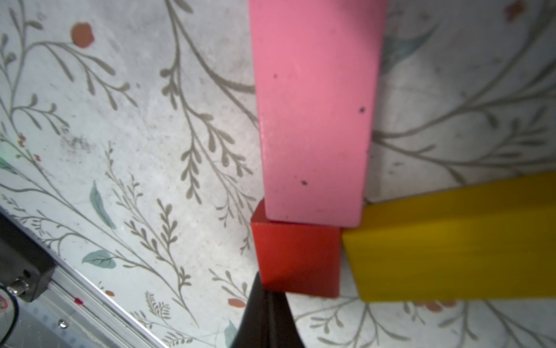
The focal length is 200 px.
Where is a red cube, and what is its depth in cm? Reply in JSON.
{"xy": [297, 258], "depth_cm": 6.7}
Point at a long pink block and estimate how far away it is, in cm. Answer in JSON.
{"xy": [315, 105], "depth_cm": 4.7}
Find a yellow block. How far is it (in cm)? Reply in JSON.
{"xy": [451, 240], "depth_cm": 5.3}
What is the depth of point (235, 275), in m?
0.100
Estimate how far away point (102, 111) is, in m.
0.082
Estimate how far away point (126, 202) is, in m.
0.100
